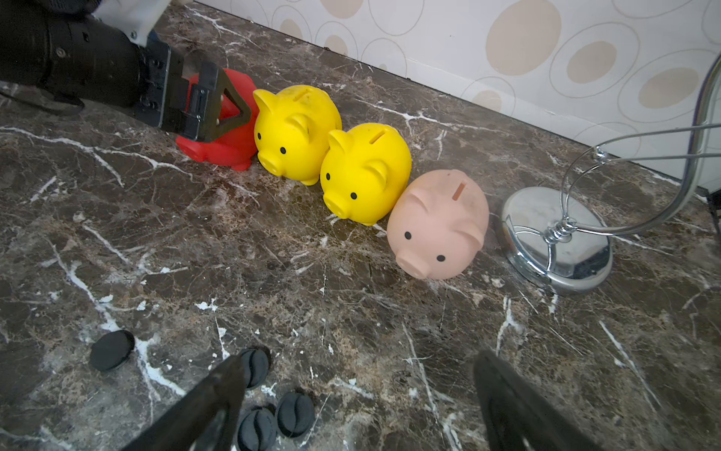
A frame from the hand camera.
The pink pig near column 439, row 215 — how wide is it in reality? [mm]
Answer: 86 millimetres
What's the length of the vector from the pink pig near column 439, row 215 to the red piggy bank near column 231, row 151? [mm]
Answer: 268 millimetres
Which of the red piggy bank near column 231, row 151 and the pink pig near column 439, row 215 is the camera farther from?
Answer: The red piggy bank
